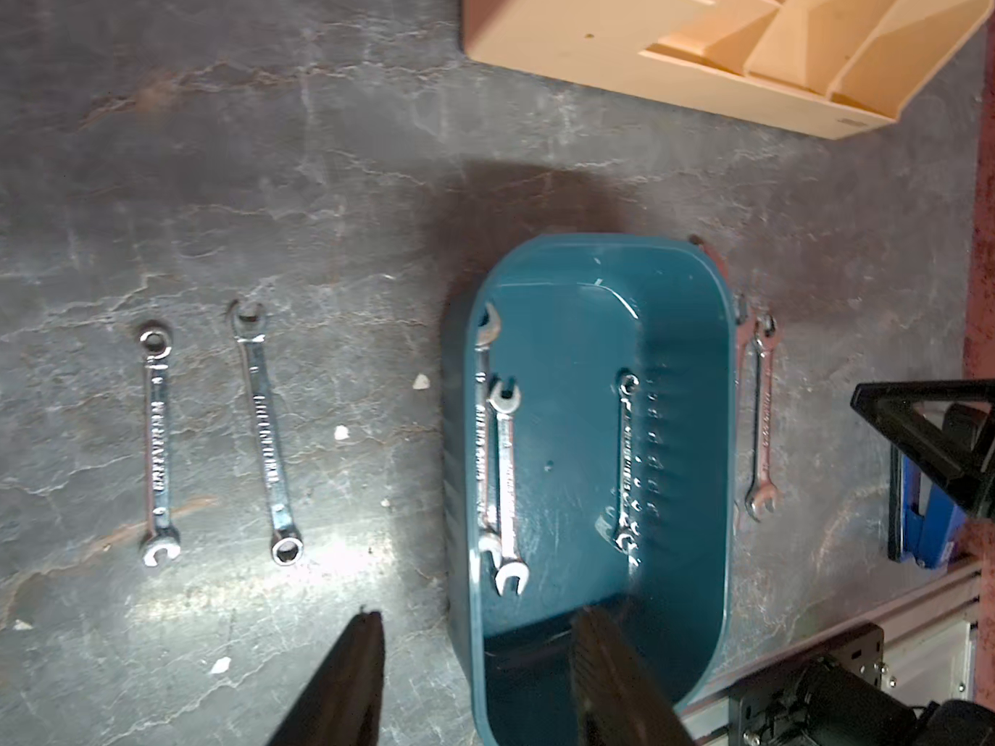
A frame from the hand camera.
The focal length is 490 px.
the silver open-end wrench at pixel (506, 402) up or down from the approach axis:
down
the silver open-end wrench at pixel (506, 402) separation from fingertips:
19.2cm
